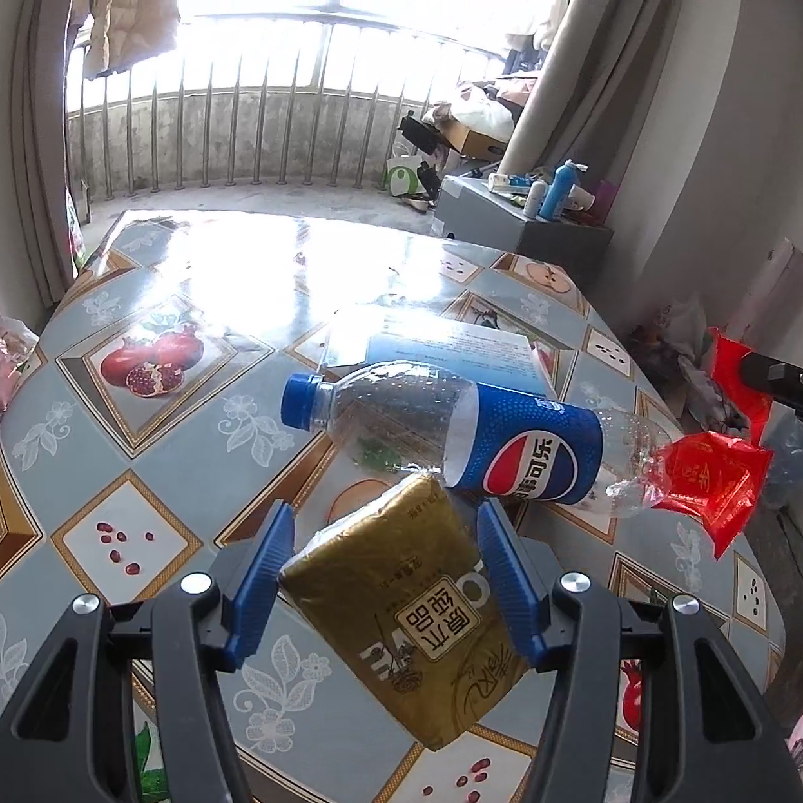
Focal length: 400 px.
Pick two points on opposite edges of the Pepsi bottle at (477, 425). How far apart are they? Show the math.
Real size ~ 5.7 cm
Endpoints: (462, 489), (487, 385)
Size in pixels = sqrt((487 - 462)**2 + (489 - 385)**2) = 107 px
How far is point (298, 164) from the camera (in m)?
1.884
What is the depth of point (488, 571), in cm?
10.3
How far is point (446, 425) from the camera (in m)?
0.191
